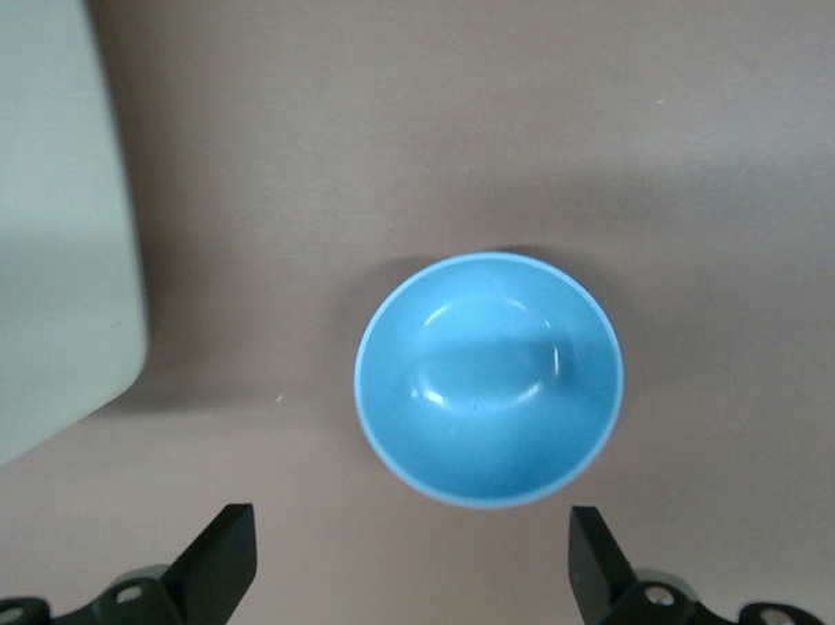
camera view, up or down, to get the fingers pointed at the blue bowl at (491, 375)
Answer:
up
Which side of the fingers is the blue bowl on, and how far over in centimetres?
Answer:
3.6 centimetres right
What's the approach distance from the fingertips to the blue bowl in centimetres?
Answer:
14.6 centimetres
